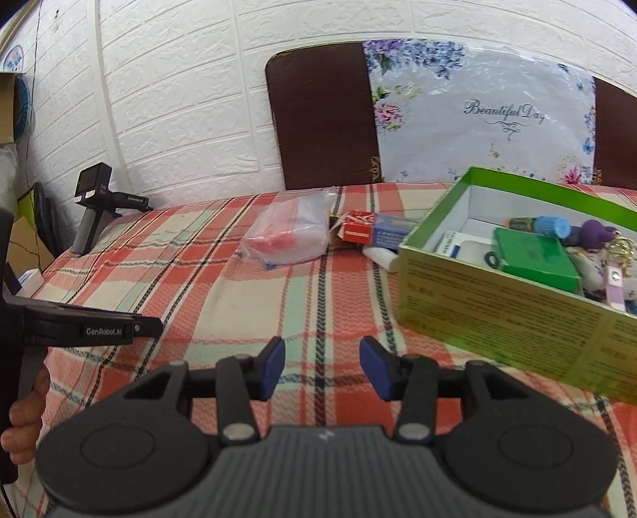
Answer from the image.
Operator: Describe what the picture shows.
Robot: A black gripper with blue tips faces a table with a plaid cloth, where a clear plastic bag and an open box of small items sit, while a hand holds another black device at the left.
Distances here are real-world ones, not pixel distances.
Operator: How far are pixel <454, 176> and pixel <172, 194> from each other?
Robot: The distance is about 55.7 cm.
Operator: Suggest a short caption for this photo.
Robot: Robot gripper over a plaid-covered table
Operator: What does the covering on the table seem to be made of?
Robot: It seems to be made of woven fabric.
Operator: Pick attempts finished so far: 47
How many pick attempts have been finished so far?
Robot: 47 pick attempts
Operator: Estimate how far from the lens pixel <428, 394> is.
Robot: It's 7.1 cm away.
Operator: Estimate the distance that separates pixel <379, 66> and the green box at <498, 327>.
Robot: The distance is about 41.9 cm.
